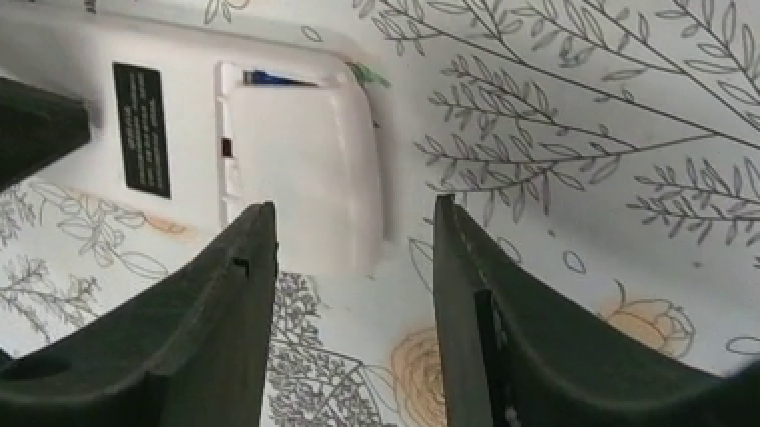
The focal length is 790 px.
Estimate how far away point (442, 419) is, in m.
0.215
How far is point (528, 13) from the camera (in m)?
0.169
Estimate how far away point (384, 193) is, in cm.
20.2
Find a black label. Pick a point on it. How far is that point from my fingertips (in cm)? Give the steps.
Where the fingertips would meet: at (354, 222), depth ≈ 14.9 cm
Black label: at (141, 101), depth ≈ 20.9 cm
Forward = object depth - fingertip depth = 20.9 - 14.9 = 6.0 cm
Right of the fingertips ≈ -5.7 cm
Down from the fingertips ≈ -2.4 cm
Straight-line distance = √(forward² + right² + down²) = √(6.0² + (-5.7)² + (-2.4)²) = 8.6 cm
